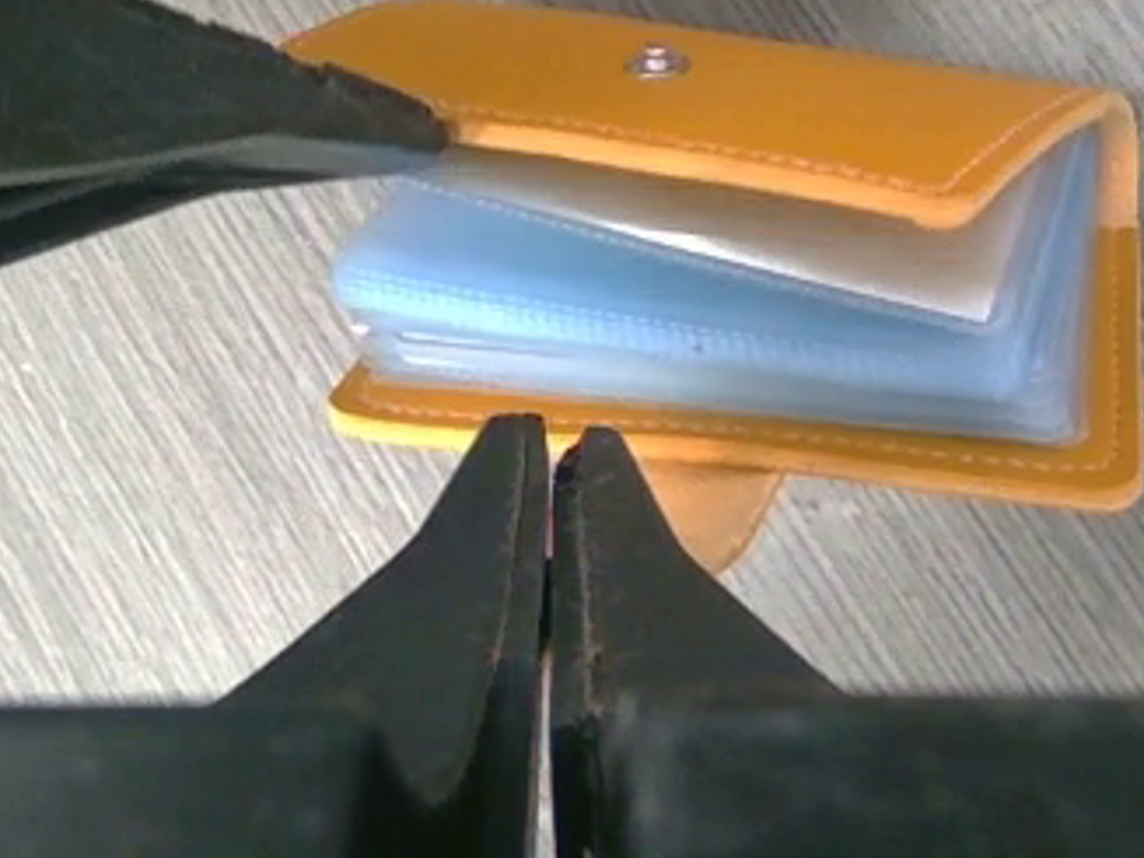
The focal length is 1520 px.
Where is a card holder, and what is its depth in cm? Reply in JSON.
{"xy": [764, 253], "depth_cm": 18.0}
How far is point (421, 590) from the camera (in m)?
0.098
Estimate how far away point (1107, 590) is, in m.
0.230
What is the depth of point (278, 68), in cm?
15.7
